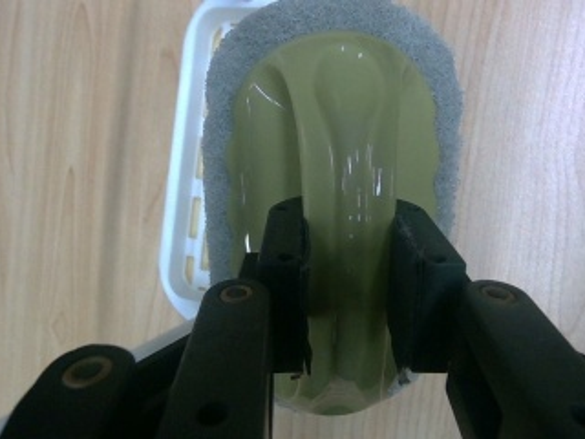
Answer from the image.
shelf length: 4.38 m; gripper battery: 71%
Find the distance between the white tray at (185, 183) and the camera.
206 mm.

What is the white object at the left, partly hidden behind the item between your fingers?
A plastic basket or tray

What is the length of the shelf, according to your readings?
The shelf is 4.38 m long.

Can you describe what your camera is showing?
Black gripper fingers are closed around the handle of an olive green scrubber with a grey sponge-like edge, above a white plastic basket or tray on a light wood-grain surface.

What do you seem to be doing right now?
I seem to be gripping a scrubber by its handle, either picking it up or putting it down.

